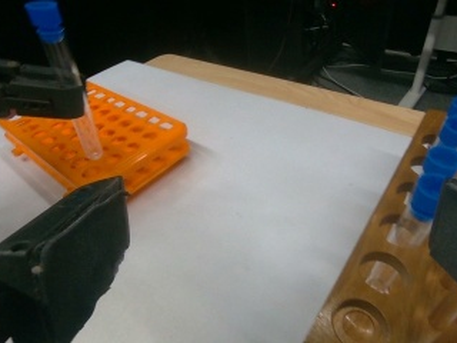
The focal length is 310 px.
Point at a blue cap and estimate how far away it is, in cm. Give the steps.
Position in the image: (50, 23)
Edges: (33, 25), (60, 16)
Size in pixels = sqrt((60 - 33)^2 + (25 - 16)^2) = 28 px
Physical size: about 1.6 cm
Distance = focal length * physical size / size in pixels = 310 * 1.6 / 28 = 17.7 cm
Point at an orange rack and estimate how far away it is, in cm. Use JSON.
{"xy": [143, 135], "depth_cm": 32.8}
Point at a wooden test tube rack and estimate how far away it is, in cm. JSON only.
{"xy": [363, 316], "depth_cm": 13.6}
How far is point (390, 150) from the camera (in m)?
0.35
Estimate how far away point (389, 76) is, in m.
1.80
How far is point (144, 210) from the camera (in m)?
0.31
